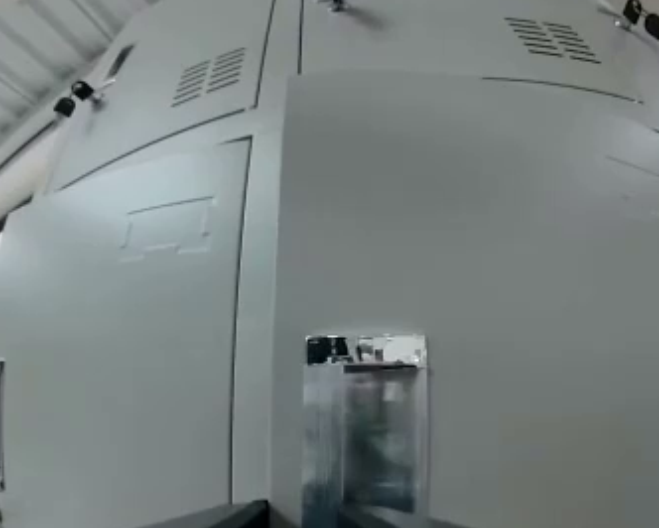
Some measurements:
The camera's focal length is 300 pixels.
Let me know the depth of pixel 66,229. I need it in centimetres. 20.2 centimetres
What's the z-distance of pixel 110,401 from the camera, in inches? 5.3 inches
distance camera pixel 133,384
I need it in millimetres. 138 millimetres
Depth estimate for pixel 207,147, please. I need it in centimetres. 20.5 centimetres
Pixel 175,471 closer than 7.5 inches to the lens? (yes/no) Yes
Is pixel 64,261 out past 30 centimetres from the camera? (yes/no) No
